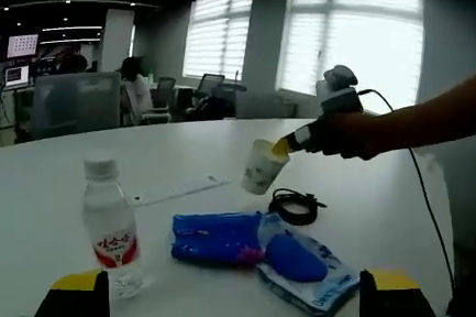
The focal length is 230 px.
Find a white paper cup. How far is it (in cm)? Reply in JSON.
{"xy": [263, 166], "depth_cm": 39.9}
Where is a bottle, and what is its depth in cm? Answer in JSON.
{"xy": [107, 210], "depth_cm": 18.6}
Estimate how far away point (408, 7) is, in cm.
145.2
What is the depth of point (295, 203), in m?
0.478
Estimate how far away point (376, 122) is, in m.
0.289
